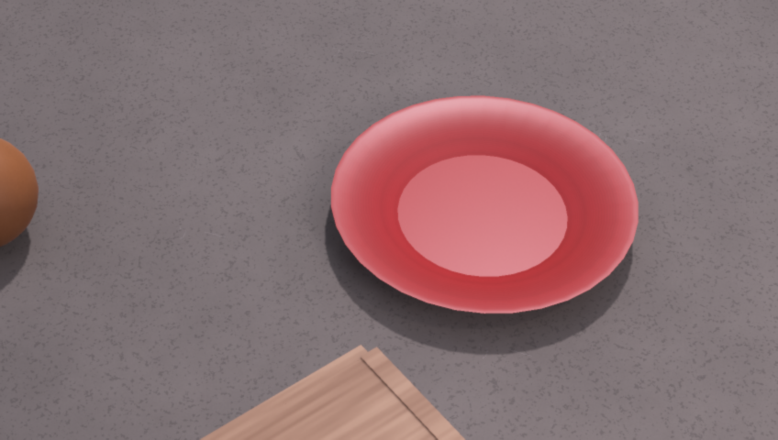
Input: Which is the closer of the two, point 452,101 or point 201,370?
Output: Point 201,370.
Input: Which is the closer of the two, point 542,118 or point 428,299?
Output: Point 428,299.
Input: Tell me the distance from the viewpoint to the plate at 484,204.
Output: 640 mm.
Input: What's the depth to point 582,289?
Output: 584 mm.
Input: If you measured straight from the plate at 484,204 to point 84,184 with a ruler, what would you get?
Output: 208 mm.
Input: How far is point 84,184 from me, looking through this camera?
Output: 651 mm.
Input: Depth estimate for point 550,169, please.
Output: 656 mm.
